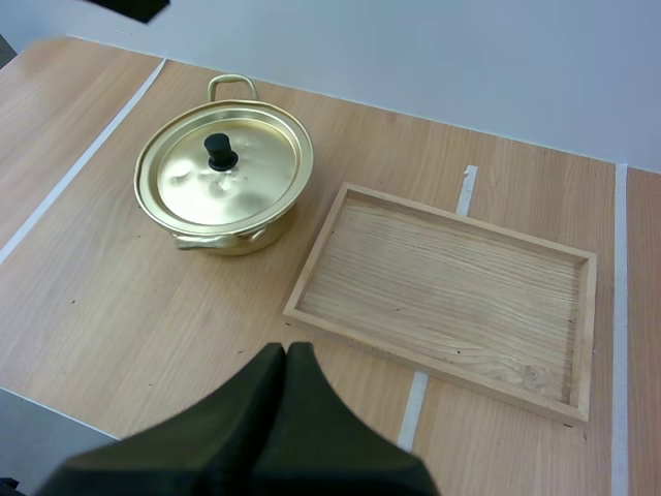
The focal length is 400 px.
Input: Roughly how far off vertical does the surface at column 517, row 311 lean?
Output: 90°
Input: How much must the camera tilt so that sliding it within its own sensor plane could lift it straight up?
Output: 60°
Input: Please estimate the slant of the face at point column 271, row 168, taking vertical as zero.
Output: 81°
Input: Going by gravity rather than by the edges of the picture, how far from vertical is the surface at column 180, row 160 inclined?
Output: 78°
